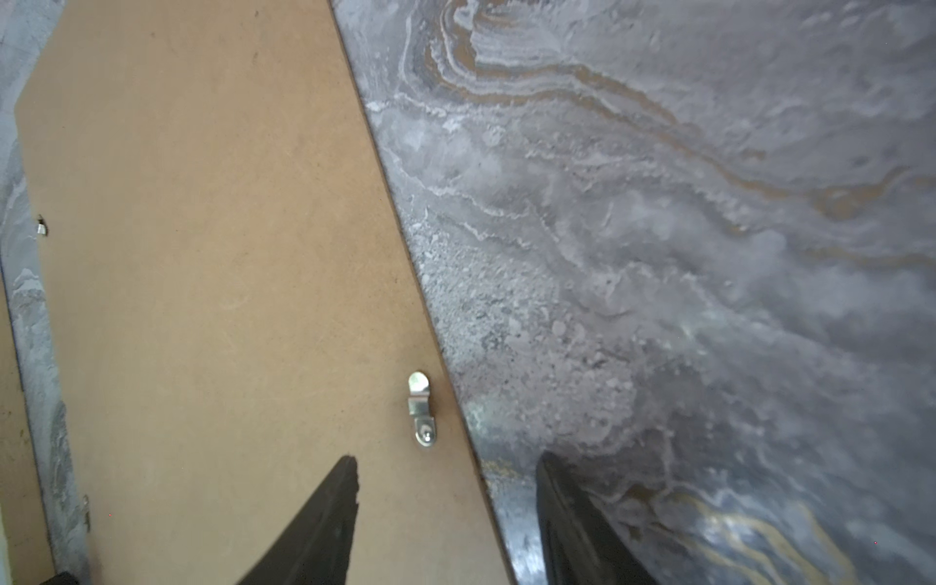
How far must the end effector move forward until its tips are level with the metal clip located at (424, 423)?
approx. 1.9 cm
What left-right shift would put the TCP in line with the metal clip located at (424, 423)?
left 0.6 cm
